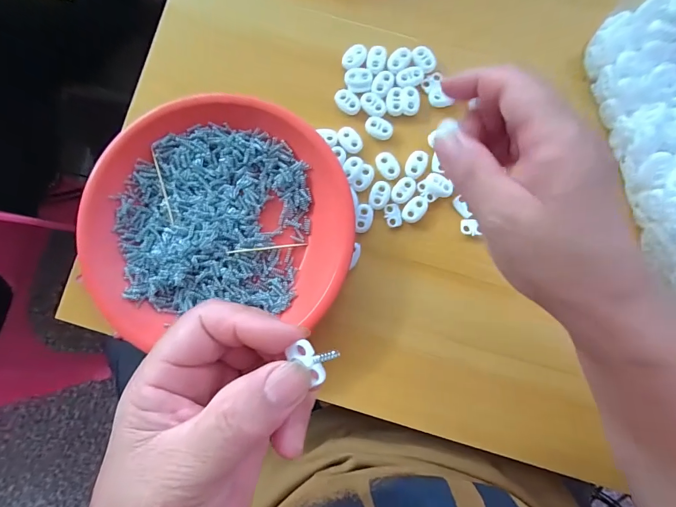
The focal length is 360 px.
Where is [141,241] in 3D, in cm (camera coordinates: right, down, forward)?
(-14.8, -0.9, 27.2)

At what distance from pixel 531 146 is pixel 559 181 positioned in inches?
0.79

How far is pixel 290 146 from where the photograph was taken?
273 millimetres

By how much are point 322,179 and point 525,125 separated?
0.471 feet

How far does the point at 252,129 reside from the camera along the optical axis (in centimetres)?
27.6

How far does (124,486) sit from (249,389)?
5.5cm

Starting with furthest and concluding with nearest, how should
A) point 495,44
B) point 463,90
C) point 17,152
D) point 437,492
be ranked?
1. point 17,152
2. point 495,44
3. point 437,492
4. point 463,90

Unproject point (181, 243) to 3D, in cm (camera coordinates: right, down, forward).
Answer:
(-11.6, -0.7, 26.8)

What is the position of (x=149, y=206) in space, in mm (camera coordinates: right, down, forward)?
(-146, -36, 278)

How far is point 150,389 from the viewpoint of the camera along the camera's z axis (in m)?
0.138

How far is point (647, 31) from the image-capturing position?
10.30 inches

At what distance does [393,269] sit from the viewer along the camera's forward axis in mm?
280

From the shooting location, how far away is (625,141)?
25.9cm

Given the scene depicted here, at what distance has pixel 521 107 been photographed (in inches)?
6.26

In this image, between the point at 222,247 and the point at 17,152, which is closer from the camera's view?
the point at 222,247

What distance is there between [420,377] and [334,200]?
15.2 centimetres

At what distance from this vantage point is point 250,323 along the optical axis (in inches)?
5.49

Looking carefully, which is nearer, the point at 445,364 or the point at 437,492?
the point at 437,492

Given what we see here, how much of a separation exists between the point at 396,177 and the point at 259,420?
208mm

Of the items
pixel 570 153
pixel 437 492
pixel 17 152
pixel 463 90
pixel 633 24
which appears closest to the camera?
pixel 570 153

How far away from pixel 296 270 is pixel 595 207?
0.192 meters

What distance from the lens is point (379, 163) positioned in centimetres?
28.3

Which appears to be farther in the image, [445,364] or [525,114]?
[445,364]
